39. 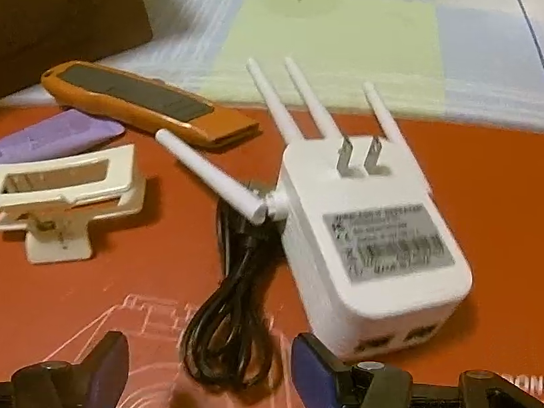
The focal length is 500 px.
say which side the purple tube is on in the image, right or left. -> left
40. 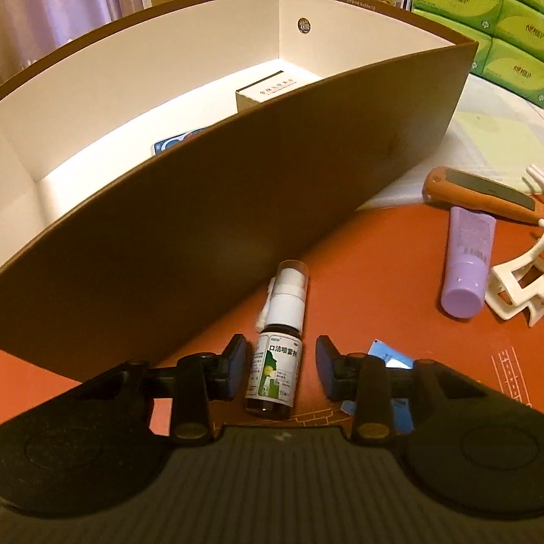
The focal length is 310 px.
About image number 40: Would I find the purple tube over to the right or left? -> right
